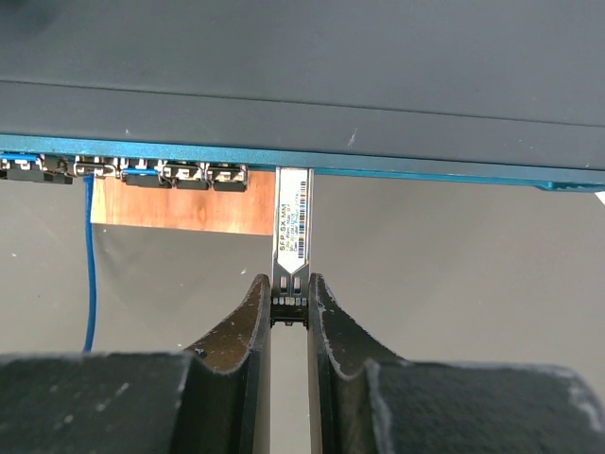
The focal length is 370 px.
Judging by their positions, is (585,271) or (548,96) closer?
(548,96)

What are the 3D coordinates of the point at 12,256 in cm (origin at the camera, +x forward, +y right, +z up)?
(38.4, -30.4, -2.8)

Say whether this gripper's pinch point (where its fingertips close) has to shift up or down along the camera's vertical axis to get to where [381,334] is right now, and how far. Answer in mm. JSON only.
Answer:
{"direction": "down", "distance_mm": 104}

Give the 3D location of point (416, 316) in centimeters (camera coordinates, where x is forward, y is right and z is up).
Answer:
(44.9, 13.9, -10.5)

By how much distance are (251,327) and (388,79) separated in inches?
3.63

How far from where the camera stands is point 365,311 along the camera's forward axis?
0.440 m

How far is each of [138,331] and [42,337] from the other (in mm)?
98

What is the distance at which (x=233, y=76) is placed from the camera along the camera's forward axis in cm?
11.9

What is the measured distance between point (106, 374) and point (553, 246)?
22.23 inches

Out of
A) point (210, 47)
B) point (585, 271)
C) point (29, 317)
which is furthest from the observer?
point (585, 271)

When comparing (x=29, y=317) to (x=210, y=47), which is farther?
(x=29, y=317)

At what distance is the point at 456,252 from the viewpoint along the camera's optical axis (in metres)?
0.458

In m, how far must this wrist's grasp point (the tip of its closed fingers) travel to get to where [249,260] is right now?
0.277

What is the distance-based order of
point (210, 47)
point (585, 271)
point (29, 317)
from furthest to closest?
point (585, 271) > point (29, 317) > point (210, 47)

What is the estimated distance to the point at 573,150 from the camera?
5.28 inches

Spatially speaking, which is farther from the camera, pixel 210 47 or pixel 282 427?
pixel 282 427

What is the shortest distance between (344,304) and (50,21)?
37.9 cm

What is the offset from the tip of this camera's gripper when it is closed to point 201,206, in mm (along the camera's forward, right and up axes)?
(253, -106, 46)

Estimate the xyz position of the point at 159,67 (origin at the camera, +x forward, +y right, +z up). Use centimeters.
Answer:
(11.6, -4.5, 5.2)

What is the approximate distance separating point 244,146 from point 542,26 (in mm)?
115

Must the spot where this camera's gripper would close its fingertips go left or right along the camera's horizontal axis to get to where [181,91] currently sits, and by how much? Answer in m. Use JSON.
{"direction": "left", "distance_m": 0.035}

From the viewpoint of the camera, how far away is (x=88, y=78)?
4.49 inches

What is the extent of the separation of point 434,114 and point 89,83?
113 millimetres

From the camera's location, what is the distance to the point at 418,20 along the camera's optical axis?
0.413 feet

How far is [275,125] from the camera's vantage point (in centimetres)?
12.1

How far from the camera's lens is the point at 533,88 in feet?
0.432

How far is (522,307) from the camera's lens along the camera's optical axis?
471mm
